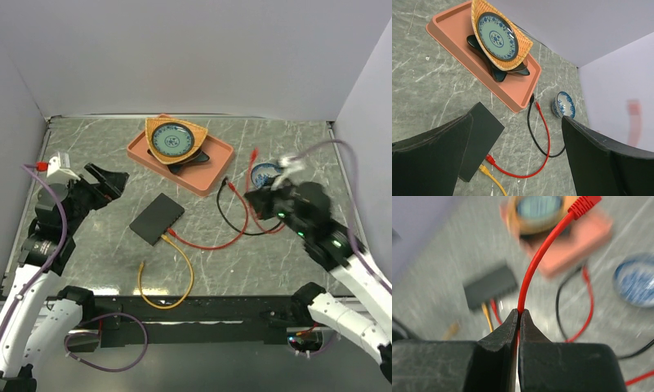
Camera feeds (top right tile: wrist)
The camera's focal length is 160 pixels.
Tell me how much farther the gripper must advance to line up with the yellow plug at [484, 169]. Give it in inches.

~1.1in

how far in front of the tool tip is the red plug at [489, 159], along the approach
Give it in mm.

~52mm

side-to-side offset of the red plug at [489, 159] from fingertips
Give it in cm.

left by 7.5cm

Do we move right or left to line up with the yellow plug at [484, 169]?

left

